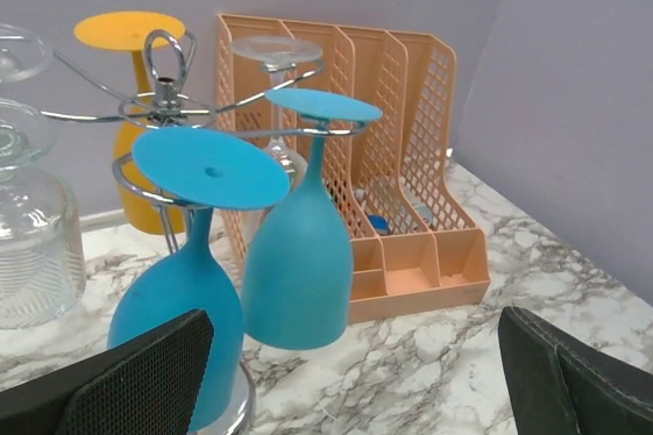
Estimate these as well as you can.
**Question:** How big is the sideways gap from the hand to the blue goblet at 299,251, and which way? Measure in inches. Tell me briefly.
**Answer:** About 2in to the left, I think.

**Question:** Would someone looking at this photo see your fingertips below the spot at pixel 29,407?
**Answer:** No.

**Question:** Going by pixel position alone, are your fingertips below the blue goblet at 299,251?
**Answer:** Yes.

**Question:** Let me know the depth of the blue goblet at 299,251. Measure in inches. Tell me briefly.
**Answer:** About 13in.

